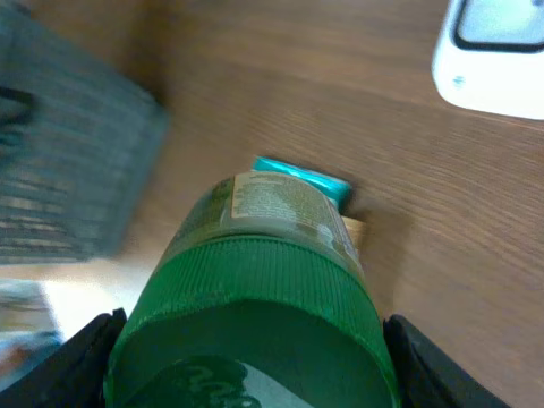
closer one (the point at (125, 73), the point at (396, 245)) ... The point at (396, 245).
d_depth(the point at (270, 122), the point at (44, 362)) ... 17.4 inches.
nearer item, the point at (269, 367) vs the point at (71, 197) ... The point at (269, 367).
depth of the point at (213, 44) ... 25.2 inches.
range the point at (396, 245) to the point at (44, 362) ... 13.3 inches.
